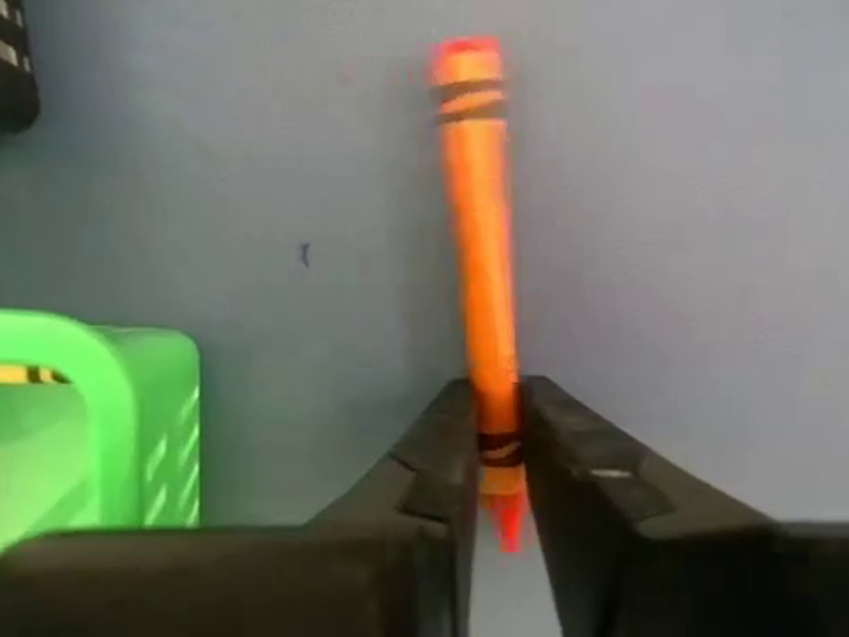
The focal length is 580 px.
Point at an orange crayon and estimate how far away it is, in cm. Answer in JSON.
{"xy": [467, 59], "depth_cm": 9.4}
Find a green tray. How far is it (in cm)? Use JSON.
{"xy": [23, 459], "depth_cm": 10.6}
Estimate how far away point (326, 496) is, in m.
0.112
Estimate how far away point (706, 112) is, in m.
0.102
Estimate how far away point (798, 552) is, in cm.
3.5
